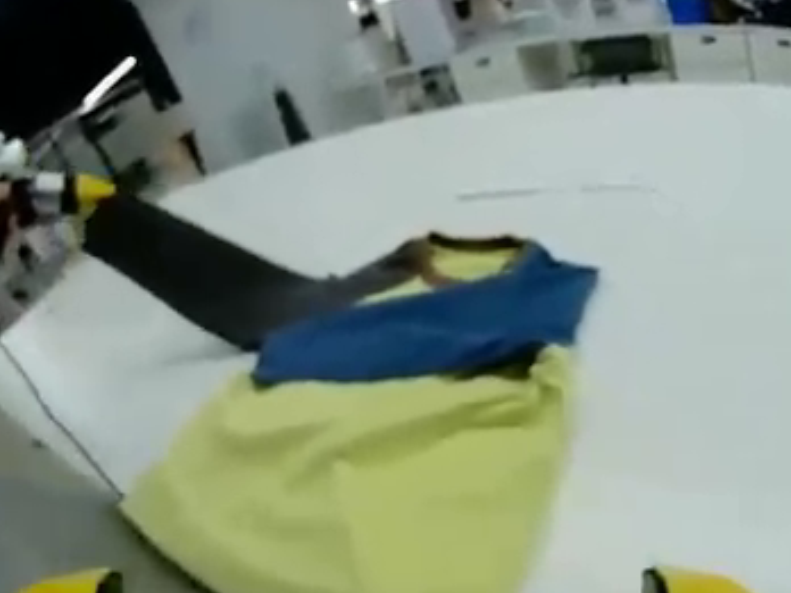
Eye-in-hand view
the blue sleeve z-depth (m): 0.421
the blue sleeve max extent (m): 0.334
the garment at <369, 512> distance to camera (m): 0.319
